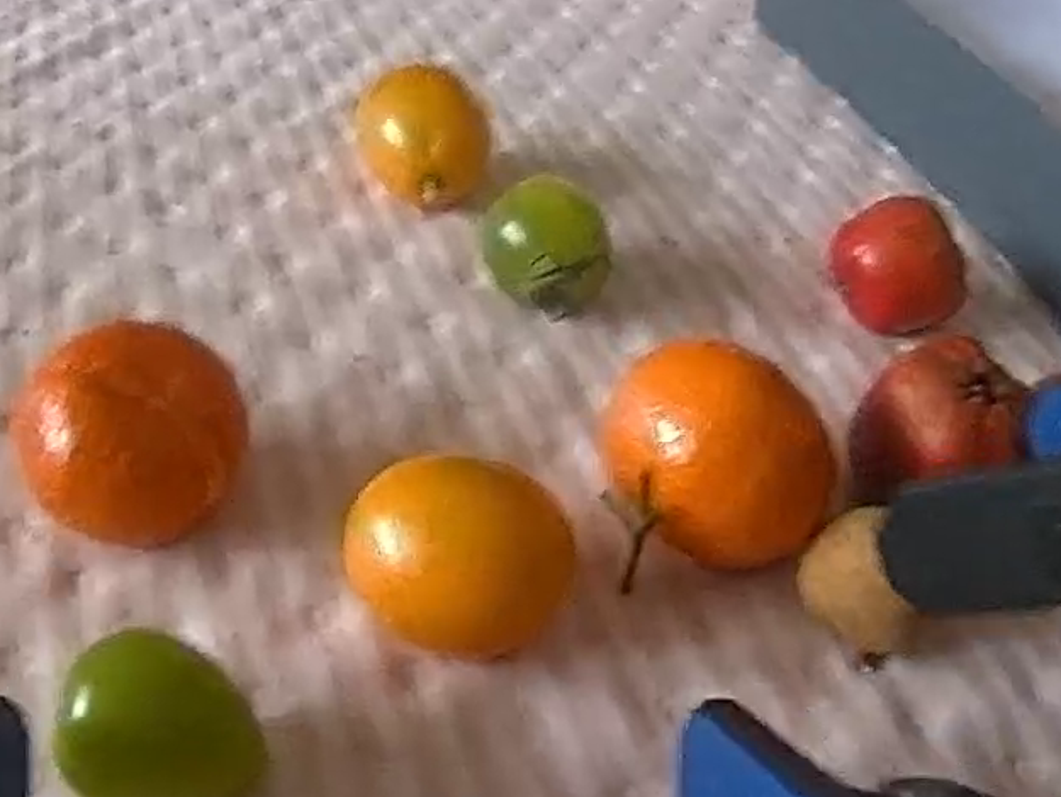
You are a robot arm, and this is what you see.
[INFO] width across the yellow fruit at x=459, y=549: 3.5 centimeters.
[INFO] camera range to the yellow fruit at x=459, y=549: 18.5 centimeters.
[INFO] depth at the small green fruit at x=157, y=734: 16.3 centimeters.
